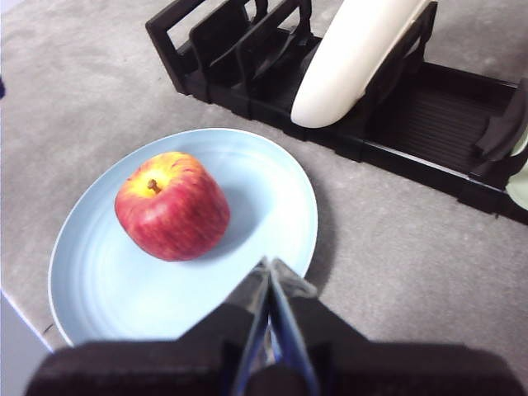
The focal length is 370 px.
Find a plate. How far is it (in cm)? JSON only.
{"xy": [264, 205], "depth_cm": 29.5}
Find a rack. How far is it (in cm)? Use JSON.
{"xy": [412, 123], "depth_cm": 31.3}
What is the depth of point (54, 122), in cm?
41.6
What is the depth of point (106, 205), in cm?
31.5
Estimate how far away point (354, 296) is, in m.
0.246
